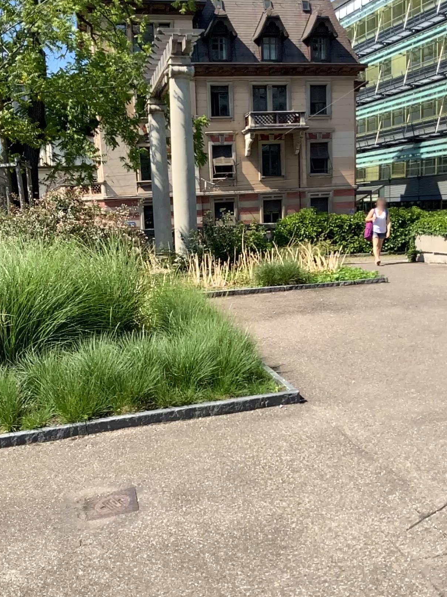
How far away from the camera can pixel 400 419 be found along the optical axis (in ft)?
12.6

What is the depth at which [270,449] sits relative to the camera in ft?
11.6

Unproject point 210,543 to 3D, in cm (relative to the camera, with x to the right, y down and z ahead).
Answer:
(-6, 108, 259)

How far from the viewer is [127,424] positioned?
4.09m

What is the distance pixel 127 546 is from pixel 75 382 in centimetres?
172

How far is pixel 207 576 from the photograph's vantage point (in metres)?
2.36

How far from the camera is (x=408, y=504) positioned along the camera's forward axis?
2799 mm

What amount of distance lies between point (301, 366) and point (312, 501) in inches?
86.1

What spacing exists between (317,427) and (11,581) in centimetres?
209

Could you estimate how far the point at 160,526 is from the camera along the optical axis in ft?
9.06

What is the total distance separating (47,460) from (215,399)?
1277 millimetres

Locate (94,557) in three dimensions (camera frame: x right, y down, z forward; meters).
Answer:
(-0.56, 1.12, 2.54)

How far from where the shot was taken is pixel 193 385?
14.7 ft

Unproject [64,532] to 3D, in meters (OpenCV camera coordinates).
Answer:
(-0.76, 1.11, 2.77)

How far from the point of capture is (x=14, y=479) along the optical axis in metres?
3.33

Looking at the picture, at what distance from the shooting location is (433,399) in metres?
4.11
